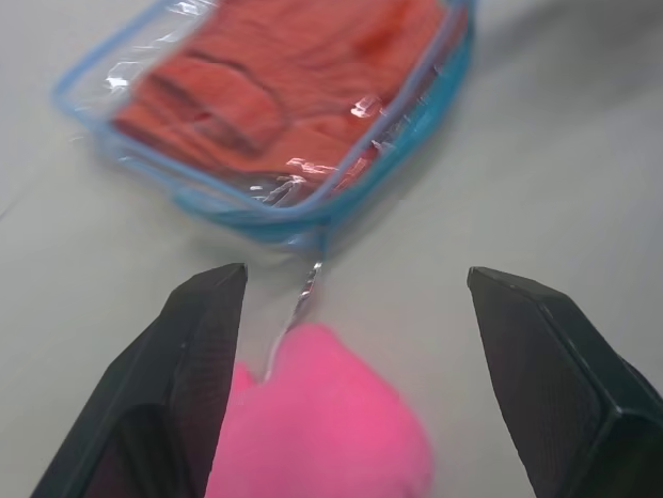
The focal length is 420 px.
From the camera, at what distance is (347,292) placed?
202mm

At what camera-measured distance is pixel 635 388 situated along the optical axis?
0.058m

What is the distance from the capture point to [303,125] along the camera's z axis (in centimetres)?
23.4

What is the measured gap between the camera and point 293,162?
0.731 ft

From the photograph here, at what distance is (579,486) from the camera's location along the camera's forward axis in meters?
0.061

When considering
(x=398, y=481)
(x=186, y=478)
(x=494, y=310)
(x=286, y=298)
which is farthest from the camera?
(x=286, y=298)

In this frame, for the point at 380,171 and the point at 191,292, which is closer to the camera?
the point at 191,292

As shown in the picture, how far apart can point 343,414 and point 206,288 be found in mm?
114

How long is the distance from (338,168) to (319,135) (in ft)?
0.087

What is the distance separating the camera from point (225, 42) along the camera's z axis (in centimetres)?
28.3

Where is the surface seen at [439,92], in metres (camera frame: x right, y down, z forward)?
(0.061, -0.088, 0.237)

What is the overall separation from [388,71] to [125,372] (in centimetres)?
22.7

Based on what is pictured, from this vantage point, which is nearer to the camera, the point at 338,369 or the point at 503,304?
the point at 503,304

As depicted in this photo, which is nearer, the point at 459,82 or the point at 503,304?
the point at 503,304

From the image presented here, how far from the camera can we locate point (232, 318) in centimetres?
8.9

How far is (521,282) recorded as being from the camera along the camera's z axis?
0.083 metres

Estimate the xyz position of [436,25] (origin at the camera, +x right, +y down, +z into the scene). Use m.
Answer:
(0.064, -0.137, 0.256)

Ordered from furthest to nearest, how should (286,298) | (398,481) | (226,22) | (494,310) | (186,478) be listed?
1. (226,22)
2. (286,298)
3. (398,481)
4. (494,310)
5. (186,478)

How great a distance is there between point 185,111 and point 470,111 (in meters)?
0.168

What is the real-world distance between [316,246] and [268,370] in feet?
0.217

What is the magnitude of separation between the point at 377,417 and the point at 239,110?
0.597ft

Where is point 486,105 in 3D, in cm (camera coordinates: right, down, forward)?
(8.7, -8.1, 23.6)

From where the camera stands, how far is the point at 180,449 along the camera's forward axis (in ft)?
0.201
